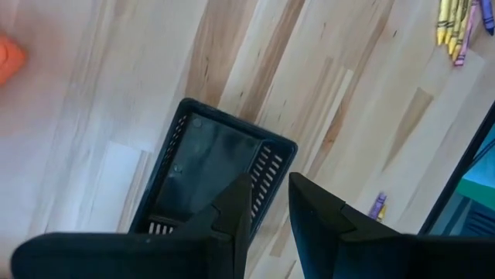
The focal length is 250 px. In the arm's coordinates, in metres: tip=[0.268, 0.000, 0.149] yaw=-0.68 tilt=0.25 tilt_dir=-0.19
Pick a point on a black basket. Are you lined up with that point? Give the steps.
Black basket: pixel (217, 147)
Going straight down, the gripper lands at: (225, 125)
Error right in the picture ≈ -0.008 m
Error up in the picture ≈ -0.025 m
Picture right, in the arm's axes = (cos(yaw), sin(yaw)) = (cos(-0.68), sin(-0.68)) = (0.778, -0.629)
Picture up, in the arm's axes = (-sin(yaw), cos(yaw)) = (0.629, 0.778)
Move = error right × picture right + error up × picture up = -0.008 × (0.778, -0.629) + (-0.025) × (0.629, 0.778) = (-0.022, -0.014) m
Goal = tip + move = (0.268, 0.000) + (-0.022, -0.014) = (0.246, -0.014) m
Distance to move = √((-0.022)² + (-0.014)²) = 0.026 m
Lined up (within 0.02 m)? 0.026 ≥ 0.02, so no
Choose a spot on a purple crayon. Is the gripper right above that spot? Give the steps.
Purple crayon: pixel (379, 204)
Going straight down, the gripper lands at: (225, 125)
Error right in the picture ≈ 0.213 m
Error up in the picture ≈ -0.122 m
Picture right, in the arm's axes = (cos(yaw), sin(yaw)) = (cos(-0.68), sin(-0.68)) = (0.778, -0.629)
Picture up, in the arm's axes = (-sin(yaw), cos(yaw)) = (0.629, 0.778)
Move = error right × picture right + error up × picture up = 0.213 × (0.778, -0.629) + (-0.122) × (0.629, 0.778) = (0.089, -0.229) m
Goal = tip + move = (0.268, 0.000) + (0.089, -0.229) = (0.357, -0.229) m
Distance to move = √(0.089² + (-0.229)²) = 0.246 m
Lined up (within 0.02 m)? 0.246 ≥ 0.02, so no
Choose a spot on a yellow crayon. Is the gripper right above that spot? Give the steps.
Yellow crayon: pixel (441, 16)
Going straight down, the gripper lands at: (225, 125)
Error right in the picture ≈ 0.256 m
Error up in the picture ≈ 0.118 m
Picture right, in the arm's axes = (cos(yaw), sin(yaw)) = (cos(-0.68), sin(-0.68)) = (0.778, -0.629)
Picture up, in the arm's axes = (-sin(yaw), cos(yaw)) = (0.629, 0.778)
Move = error right × picture right + error up × picture up = 0.256 × (0.778, -0.629) + 0.118 × (0.629, 0.778) = (0.273, -0.069) m
Goal = tip + move = (0.268, 0.000) + (0.273, -0.069) = (0.541, -0.069) m
Distance to move = √(0.273² + (-0.069)²) = 0.282 m
Lined up (within 0.02 m)? 0.282 ≥ 0.02, so no
